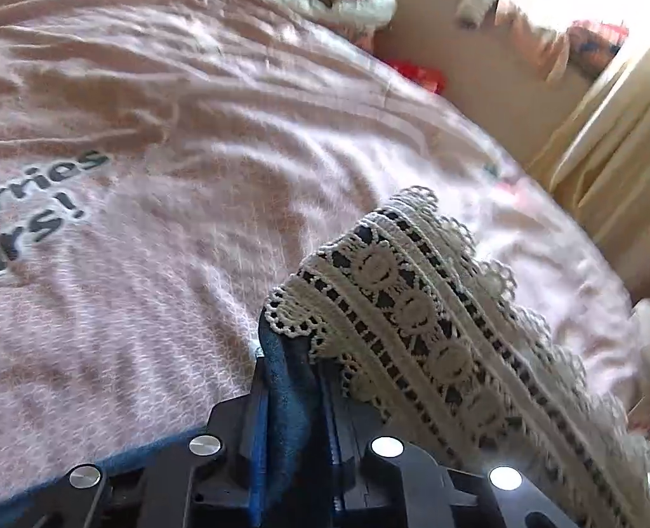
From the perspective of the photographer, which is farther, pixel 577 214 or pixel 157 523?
pixel 577 214

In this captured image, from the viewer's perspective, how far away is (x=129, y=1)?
0.316 metres

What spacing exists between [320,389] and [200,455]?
4.3 cm

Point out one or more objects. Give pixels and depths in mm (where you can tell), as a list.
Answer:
- lace hem [431, 326]
- pink bedspread [145, 124]: 199 mm

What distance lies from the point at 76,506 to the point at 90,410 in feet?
0.203

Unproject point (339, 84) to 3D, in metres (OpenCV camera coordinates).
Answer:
(0.015, -0.161, 0.323)

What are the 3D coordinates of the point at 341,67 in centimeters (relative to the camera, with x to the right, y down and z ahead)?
(1.9, -19.4, 35.1)

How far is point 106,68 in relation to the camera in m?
0.210

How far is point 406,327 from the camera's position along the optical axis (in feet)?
0.369

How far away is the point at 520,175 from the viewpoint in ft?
1.303

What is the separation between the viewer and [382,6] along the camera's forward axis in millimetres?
1183

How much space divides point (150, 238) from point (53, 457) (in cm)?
10.2

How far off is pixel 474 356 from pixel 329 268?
0.052 meters

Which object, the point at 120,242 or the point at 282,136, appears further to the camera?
the point at 282,136

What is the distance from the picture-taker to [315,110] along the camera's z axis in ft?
0.854

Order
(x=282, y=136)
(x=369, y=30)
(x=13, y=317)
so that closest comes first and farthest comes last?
(x=13, y=317)
(x=282, y=136)
(x=369, y=30)

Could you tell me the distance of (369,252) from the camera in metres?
0.121

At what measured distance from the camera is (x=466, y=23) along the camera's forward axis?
120.9 centimetres
